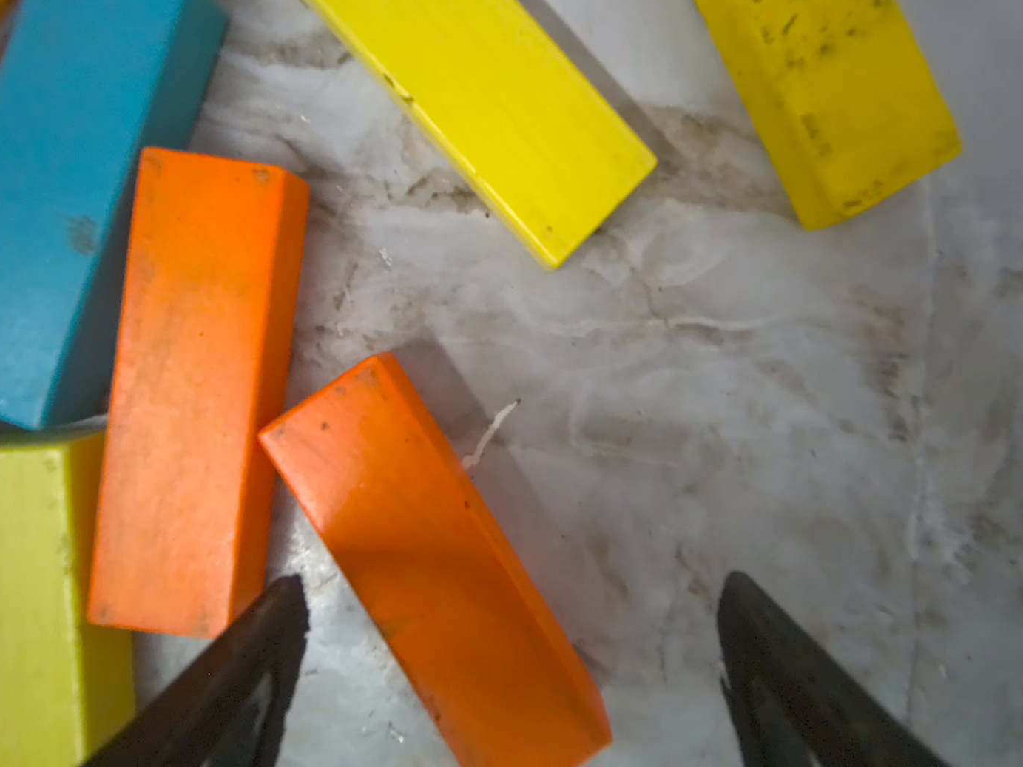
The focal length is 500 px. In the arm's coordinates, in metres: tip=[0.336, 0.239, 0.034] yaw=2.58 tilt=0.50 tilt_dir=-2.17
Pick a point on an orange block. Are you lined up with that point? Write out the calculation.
Orange block: pixel (428, 549)
Going straight down, the gripper lands at: (516, 597)
Error right in the image ≈ -0.018 m
Error up in the image ≈ 0.009 m
Image right, in the arm's axes = (cos(yaw), sin(yaw)) = (cos(2.58), sin(2.58)) = (-0.846, 0.533)
Image up, in the arm's axes = (-sin(yaw), cos(yaw)) = (-0.533, -0.846)
Move = error right × image right + error up × image up = -0.018 × (-0.846, 0.533) + 0.009 × (-0.533, -0.846) = (0.010, -0.017) m
Target = tip + move = (0.336, 0.239) + (0.010, -0.017) = (0.346, 0.222) m
Length of the move = √(0.010² + (-0.017)²) = 0.01972 m
Lined up (within 0.02 m)? 0.01972 < 0.02, so yes
